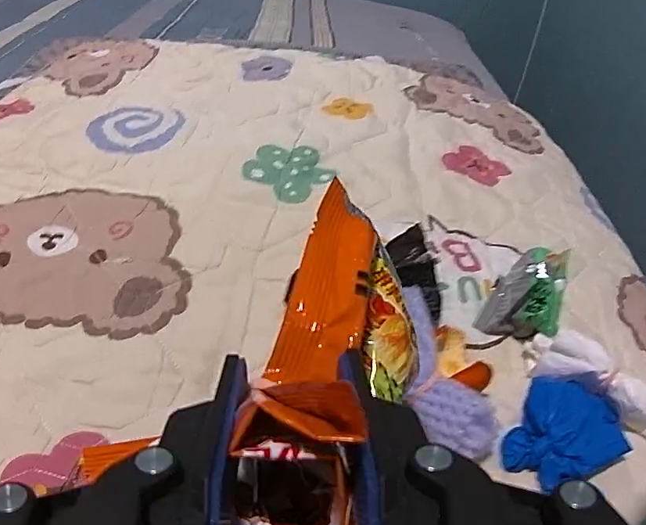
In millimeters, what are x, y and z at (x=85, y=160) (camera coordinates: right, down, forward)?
(-252, -108, 460)

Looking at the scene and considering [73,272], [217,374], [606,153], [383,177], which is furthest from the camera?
[606,153]

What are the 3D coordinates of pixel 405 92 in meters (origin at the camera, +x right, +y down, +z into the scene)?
(0.122, -0.244, 0.659)

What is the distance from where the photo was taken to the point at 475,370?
30.6 cm

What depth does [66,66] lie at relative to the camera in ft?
2.051

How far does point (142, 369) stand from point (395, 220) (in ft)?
0.888

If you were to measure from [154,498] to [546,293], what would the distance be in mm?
336

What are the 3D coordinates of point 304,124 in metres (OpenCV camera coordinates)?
(-0.021, -0.165, 0.561)

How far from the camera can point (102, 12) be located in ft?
3.550

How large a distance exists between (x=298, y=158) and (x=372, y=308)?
14.52 inches

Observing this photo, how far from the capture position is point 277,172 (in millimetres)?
485

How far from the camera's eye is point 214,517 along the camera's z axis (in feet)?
0.231

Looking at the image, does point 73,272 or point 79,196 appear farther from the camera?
point 79,196

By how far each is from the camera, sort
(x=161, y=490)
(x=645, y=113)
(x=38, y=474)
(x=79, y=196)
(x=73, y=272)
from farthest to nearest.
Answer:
1. (x=645, y=113)
2. (x=79, y=196)
3. (x=73, y=272)
4. (x=38, y=474)
5. (x=161, y=490)

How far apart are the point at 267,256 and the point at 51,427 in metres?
0.219

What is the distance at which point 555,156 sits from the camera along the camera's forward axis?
0.626m

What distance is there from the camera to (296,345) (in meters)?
0.135

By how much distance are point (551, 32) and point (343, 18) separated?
31.12 inches

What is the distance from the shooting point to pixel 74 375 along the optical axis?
28.3 cm

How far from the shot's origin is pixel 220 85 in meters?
0.615

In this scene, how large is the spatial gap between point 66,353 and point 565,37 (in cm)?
163.0

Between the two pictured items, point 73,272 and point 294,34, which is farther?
point 294,34

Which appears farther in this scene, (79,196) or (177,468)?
(79,196)
